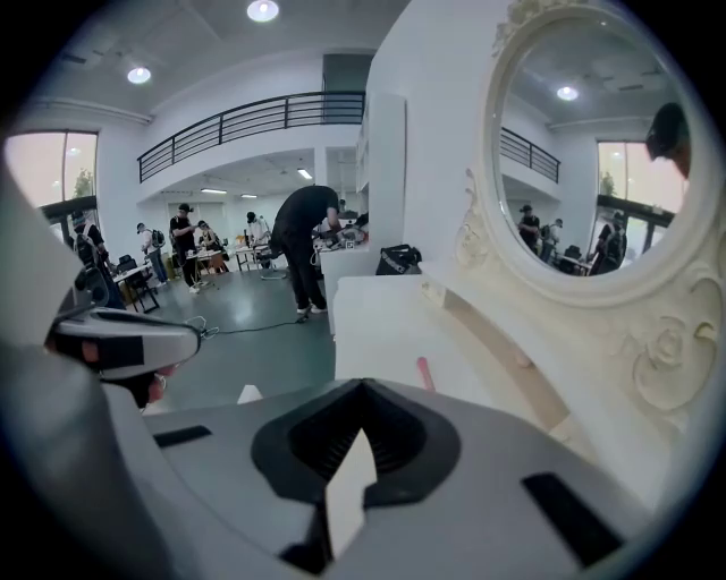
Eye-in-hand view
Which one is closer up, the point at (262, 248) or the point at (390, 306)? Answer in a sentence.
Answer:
Between the point at (262, 248) and the point at (390, 306), the one closer to the camera is the point at (390, 306).
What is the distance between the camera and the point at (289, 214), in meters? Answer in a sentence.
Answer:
The camera sees the point at (289, 214) at a depth of 1.27 meters.
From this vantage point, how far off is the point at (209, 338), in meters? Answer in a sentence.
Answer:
Looking through the camera, the point at (209, 338) is about 1.34 meters away.
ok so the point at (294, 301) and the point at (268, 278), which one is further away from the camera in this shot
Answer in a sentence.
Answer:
Between the point at (294, 301) and the point at (268, 278), the more distant from the lens is the point at (268, 278).
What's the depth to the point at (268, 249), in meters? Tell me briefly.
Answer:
The depth at the point at (268, 249) is 2.77 meters.
